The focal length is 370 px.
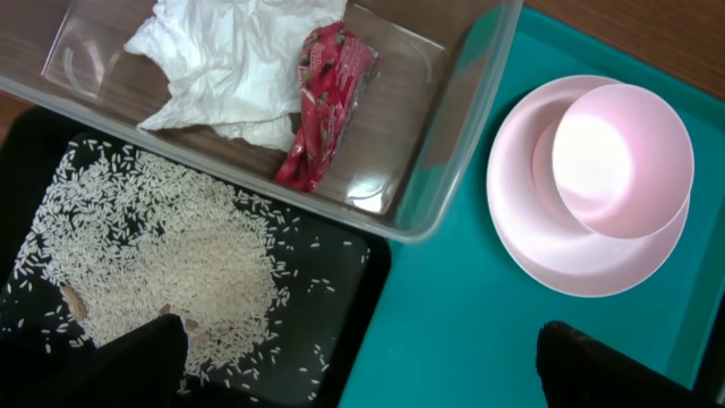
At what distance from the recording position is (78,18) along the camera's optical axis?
28.3 cm

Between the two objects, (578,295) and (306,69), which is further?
(578,295)

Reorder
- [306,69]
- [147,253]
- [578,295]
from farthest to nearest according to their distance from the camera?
[578,295], [147,253], [306,69]

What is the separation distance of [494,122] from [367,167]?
0.388ft

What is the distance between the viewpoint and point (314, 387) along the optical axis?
0.30 m

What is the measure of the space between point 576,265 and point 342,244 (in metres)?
0.21

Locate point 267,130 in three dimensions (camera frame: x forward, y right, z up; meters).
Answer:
(0.283, -0.074, 0.057)

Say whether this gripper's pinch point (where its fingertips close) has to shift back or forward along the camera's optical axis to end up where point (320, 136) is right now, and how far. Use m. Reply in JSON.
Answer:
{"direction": "forward", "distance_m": 0.148}

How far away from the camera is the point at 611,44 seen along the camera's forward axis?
34.0 centimetres

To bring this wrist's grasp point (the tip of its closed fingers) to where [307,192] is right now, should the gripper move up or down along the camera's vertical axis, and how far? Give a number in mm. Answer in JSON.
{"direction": "up", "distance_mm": 42}

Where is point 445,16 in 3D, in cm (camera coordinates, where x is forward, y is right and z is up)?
(31.5, 7.0, 16.2)

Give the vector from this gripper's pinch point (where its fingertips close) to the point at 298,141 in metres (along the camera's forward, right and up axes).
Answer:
(0.155, -0.044, 0.077)

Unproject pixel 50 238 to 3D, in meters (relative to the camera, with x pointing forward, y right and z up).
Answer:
(0.276, -0.238, -0.025)

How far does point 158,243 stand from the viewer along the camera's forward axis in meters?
0.28

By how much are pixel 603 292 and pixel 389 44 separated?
10.94 inches

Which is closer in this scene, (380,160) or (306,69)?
(306,69)

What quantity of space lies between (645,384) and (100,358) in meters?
0.10

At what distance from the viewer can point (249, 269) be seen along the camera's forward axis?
29.1 cm

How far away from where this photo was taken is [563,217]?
30.6 centimetres

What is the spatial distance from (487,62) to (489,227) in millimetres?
144

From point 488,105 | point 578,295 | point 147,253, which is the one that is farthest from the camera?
point 578,295

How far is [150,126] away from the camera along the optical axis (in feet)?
0.81

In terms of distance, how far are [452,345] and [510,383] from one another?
6.3cm

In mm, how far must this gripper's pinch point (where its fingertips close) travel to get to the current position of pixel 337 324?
216

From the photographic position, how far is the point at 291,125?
0.29 m

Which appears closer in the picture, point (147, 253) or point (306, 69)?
point (306, 69)

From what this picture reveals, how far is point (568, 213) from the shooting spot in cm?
29.3
